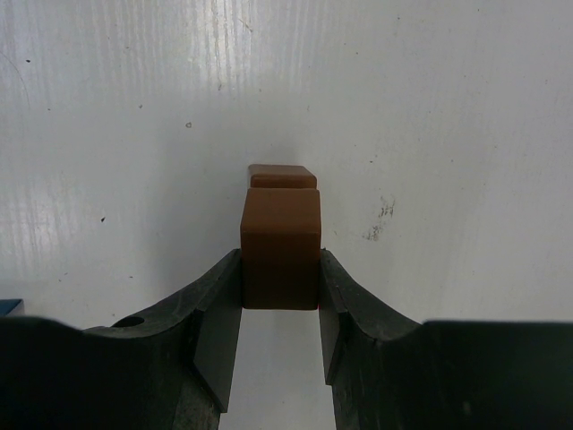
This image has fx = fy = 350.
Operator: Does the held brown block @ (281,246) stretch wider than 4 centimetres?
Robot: Nope.
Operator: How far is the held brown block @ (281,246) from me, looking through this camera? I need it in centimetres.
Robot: 13 centimetres.
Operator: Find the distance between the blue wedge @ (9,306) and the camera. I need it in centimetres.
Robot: 17 centimetres.
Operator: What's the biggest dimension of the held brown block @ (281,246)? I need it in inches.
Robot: 2 inches.
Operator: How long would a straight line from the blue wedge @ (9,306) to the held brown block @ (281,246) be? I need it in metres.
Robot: 0.15 metres.
